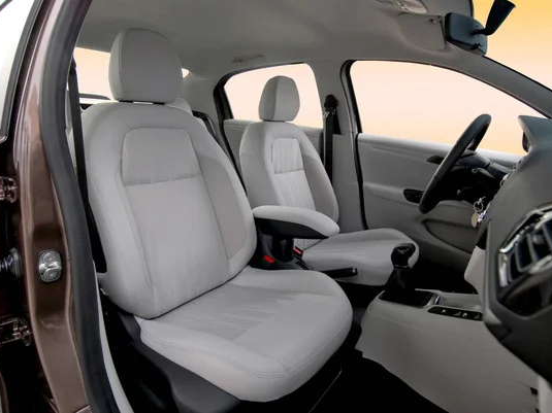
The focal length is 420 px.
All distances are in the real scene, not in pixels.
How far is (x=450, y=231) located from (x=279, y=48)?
5.63 feet

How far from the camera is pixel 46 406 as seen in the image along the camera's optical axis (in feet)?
3.18

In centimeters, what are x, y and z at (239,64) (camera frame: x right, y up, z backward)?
(-30, 120, -351)

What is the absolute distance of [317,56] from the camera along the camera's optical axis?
2940mm

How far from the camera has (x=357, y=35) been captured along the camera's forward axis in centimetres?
243

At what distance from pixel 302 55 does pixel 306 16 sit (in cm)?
68

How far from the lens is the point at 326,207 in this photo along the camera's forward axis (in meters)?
2.87

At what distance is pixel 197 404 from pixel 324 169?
2.09 meters

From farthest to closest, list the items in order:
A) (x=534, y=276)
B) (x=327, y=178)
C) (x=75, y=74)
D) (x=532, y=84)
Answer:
(x=327, y=178) > (x=532, y=84) > (x=75, y=74) > (x=534, y=276)

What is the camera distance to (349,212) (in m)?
3.06

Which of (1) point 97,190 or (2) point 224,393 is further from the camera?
(1) point 97,190

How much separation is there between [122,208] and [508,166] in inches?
73.2

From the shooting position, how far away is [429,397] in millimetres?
1387

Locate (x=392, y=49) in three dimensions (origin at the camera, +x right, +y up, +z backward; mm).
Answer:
(696, 936, -2486)

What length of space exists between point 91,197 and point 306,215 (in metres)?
0.82

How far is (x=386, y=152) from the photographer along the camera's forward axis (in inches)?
109

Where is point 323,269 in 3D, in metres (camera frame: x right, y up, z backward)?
(0.25, -0.33, -2.19)

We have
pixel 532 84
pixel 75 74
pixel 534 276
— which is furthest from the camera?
pixel 532 84

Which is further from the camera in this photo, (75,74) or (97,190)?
(97,190)

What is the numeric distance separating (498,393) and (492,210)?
28.8 inches

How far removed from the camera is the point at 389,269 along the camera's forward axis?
2.06 metres

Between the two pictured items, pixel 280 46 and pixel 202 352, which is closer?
pixel 202 352

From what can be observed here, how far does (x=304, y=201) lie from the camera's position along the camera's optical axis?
2.73 m
